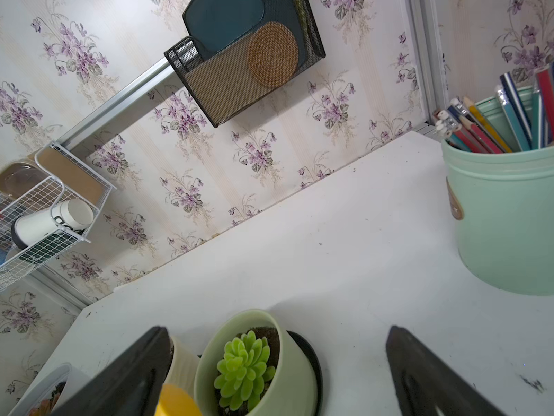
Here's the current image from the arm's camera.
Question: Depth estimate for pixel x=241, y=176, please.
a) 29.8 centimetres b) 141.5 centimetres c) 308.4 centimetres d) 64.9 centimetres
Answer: d

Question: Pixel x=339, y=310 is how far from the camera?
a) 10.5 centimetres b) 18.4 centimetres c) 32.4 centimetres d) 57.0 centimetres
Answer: c

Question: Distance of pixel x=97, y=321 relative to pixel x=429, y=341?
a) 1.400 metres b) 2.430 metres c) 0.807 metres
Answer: c

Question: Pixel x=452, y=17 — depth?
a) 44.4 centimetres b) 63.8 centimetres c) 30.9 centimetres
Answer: a

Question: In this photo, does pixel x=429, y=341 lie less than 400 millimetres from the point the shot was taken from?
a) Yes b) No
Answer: a

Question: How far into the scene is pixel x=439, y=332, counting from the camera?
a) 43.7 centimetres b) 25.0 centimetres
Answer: b

